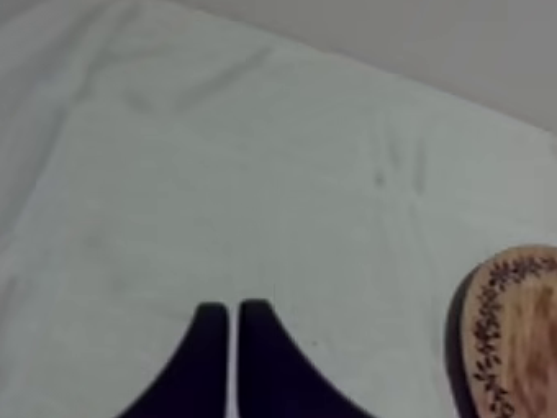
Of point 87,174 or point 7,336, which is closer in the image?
point 7,336

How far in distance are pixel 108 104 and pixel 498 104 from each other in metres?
0.434

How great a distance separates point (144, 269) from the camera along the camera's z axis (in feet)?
1.189

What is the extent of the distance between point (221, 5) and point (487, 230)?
0.357 meters

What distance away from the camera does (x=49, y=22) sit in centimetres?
53.7

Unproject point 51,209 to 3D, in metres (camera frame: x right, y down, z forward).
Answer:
(-0.141, 0.001, 0.378)

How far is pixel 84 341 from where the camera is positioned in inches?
12.35

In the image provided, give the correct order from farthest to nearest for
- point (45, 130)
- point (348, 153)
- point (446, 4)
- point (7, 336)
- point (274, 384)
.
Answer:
point (446, 4) > point (348, 153) > point (45, 130) > point (7, 336) > point (274, 384)

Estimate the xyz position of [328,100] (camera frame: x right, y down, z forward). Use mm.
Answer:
(46, -99, 577)

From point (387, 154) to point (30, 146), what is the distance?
292 mm

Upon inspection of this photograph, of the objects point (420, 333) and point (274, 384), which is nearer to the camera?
point (274, 384)

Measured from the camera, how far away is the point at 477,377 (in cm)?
35.6

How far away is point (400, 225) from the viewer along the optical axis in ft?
1.527

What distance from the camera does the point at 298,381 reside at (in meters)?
0.088

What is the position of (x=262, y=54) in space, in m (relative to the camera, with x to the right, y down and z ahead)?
(-0.014, -0.150, 0.606)

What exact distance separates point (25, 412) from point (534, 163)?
0.533 metres

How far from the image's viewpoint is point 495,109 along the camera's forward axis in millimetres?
680

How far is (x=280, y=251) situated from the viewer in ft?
1.339

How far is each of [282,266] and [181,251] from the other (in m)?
0.064

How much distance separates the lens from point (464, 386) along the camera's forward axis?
0.354 meters

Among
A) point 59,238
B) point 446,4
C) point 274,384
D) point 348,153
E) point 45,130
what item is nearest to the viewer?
point 274,384

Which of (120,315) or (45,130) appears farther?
(45,130)

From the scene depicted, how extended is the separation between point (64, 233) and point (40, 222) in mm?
17
